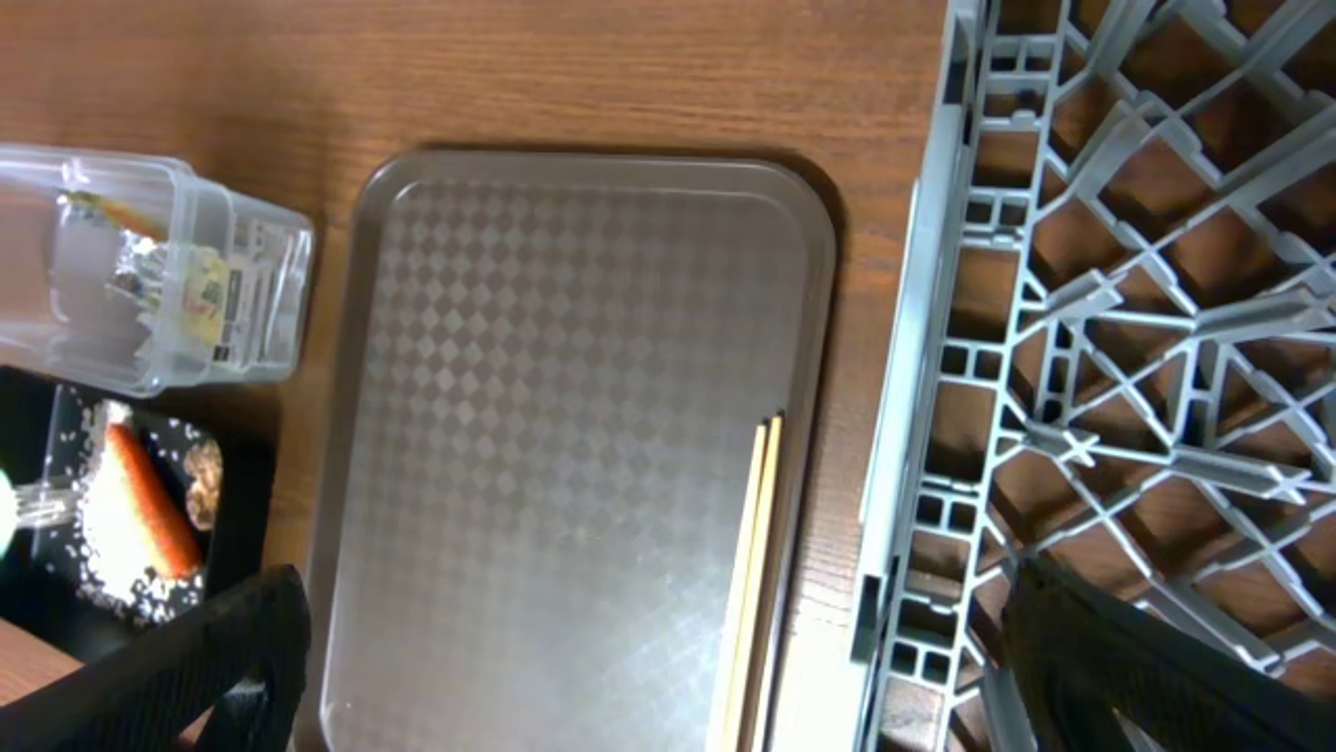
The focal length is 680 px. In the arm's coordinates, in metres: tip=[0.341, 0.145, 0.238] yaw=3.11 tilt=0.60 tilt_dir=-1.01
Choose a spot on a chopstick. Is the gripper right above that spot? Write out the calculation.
Chopstick: pixel (758, 510)
Going straight down, the gripper lands at: (849, 476)
Offset right in the picture ≈ -0.043 m
Offset up in the picture ≈ -0.017 m
Picture right, in the arm's axes = (cos(yaw), sin(yaw)) = (cos(3.11), sin(3.11)) = (-1.000, 0.032)
Picture up, in the arm's axes = (-sin(yaw), cos(yaw)) = (-0.032, -1.000)
Move = offset right * picture right + offset up * picture up = -0.043 * (-1.000, 0.032) + (-0.017) * (-0.032, -1.000) = (0.044, 0.016) m
Goal = tip + move = (0.341, 0.145) + (0.044, 0.016) = (0.385, 0.161) m
Distance to move = sqrt(0.044^2 + 0.016^2) = 0.047 m
Lined up (within 0.02 m)? 0.047 >= 0.02, so no
